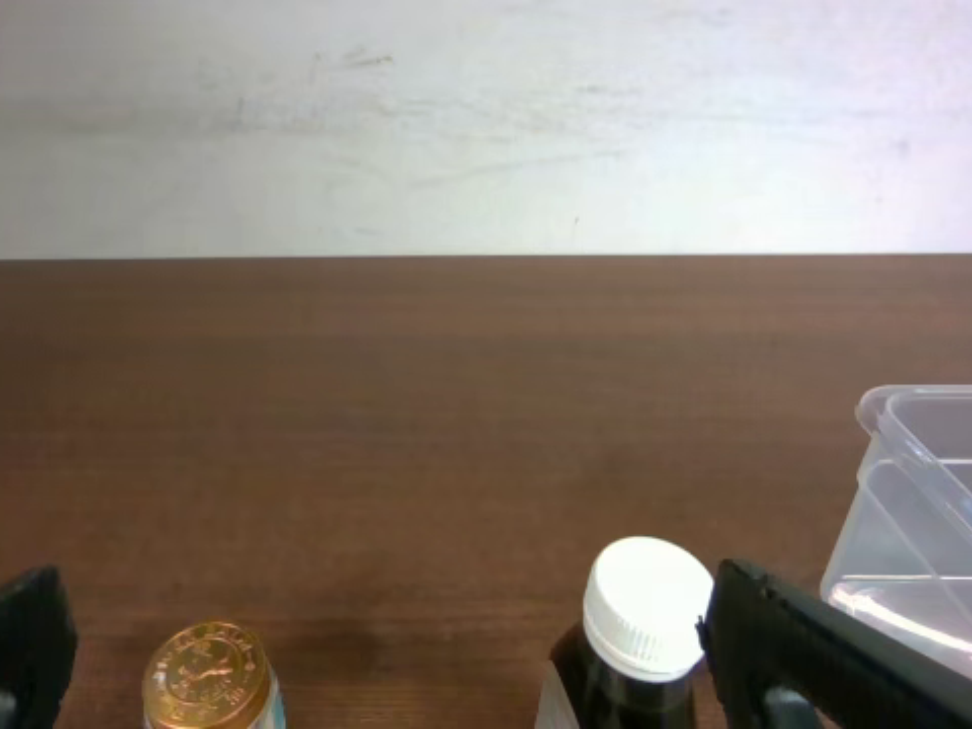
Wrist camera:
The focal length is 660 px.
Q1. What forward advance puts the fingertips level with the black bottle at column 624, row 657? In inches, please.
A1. 1.6 in.

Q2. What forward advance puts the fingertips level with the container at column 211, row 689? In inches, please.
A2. 2.6 in.

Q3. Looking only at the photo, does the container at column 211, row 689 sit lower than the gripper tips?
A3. Yes.

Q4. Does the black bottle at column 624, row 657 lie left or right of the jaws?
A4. Right.

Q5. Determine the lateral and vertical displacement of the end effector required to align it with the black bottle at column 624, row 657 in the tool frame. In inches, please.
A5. 2.2 in to the right and 2.3 in down.

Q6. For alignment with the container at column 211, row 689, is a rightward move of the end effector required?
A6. No.

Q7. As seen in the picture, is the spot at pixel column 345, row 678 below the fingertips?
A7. Yes.

